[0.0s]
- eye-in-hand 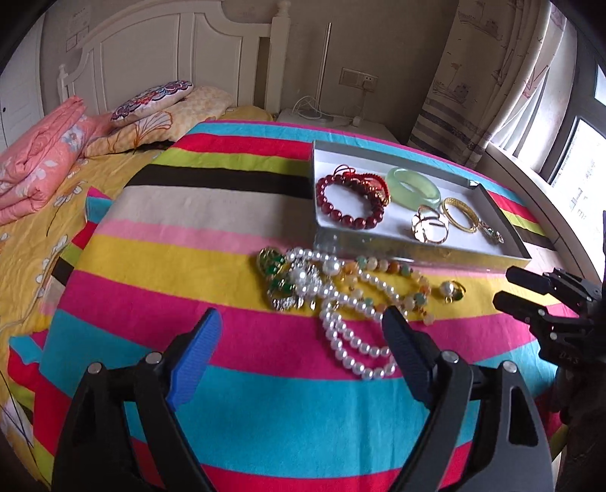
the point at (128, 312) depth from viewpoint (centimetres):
13.2
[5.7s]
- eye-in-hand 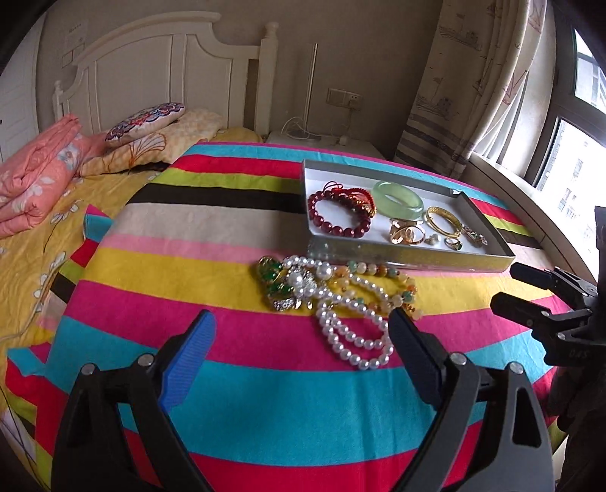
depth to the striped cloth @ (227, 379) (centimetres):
12.6
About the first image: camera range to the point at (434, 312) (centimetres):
16.6
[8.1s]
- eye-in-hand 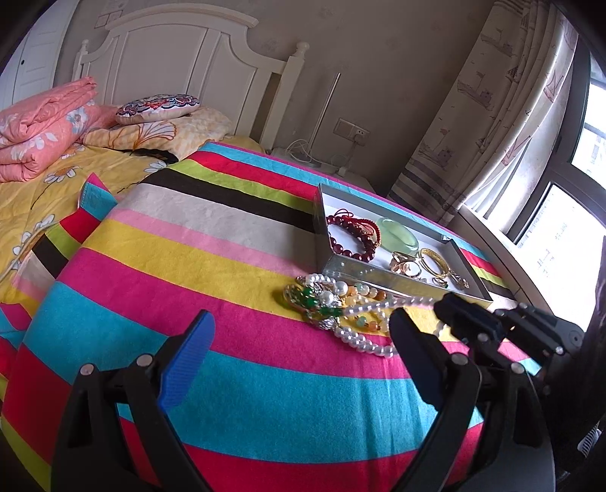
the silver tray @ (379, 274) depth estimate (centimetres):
21.8
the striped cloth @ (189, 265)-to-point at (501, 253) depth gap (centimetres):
32.8
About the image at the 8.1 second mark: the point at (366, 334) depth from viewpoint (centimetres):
18.8
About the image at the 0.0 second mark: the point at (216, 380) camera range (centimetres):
11.7
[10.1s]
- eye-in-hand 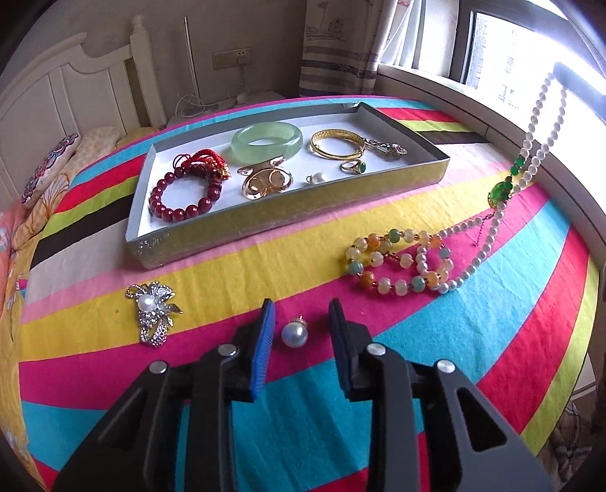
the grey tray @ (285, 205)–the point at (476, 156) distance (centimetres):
33.2
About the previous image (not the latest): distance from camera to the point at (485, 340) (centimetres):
11.3
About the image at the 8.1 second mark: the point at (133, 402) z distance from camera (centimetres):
4.6
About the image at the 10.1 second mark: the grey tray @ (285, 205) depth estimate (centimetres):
15.4
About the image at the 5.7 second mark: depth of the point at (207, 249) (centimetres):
20.5
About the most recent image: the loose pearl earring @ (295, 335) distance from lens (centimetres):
11.3
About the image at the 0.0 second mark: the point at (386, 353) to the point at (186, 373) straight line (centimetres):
12.0
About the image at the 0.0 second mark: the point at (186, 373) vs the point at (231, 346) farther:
point at (231, 346)
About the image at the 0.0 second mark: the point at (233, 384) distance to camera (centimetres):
11.7
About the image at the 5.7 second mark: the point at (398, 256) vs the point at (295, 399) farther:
point at (398, 256)
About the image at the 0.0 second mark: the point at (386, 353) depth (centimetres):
13.6
